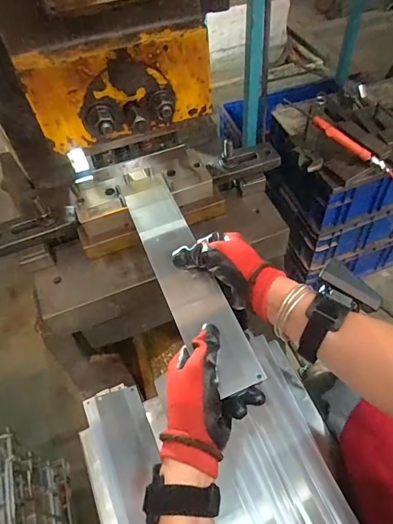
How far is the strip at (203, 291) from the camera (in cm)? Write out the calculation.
Endpoints: (137, 191), (242, 391)
Real span ≈ 26.6 cm
Span in the image = √((242 - 137)² + (391 - 191)²) = 226 px
Focal length ≈ 400 px
Depth = focal length · real span / span in the image = 400 · 26.6 / 226 = 47.1 cm
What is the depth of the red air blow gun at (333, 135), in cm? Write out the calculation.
Endpoints: (275, 111), (392, 173)
Real span ≈ 28.8 cm
Span in the image = √((392 - 275)² + (173 - 111)²) = 132 px
Depth = focal length · real span / span in the image = 400 · 28.8 / 132 = 87.3 cm
